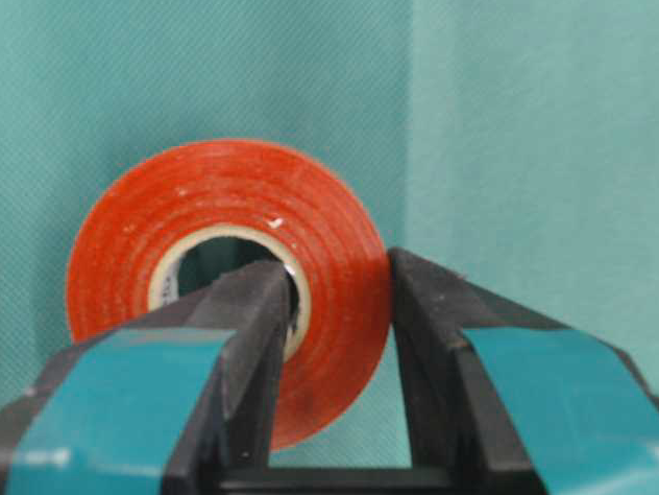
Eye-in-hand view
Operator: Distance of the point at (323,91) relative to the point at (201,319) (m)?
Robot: roughly 0.084 metres
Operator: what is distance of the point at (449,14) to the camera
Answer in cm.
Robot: 16.8 centimetres.
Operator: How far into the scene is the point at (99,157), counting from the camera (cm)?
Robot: Approximately 16.3 centimetres.
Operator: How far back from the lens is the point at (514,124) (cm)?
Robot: Close to 17.4 centimetres.
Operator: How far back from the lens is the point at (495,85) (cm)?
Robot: 17.2 centimetres, roughly.
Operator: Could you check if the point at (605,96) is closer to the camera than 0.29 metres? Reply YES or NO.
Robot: YES
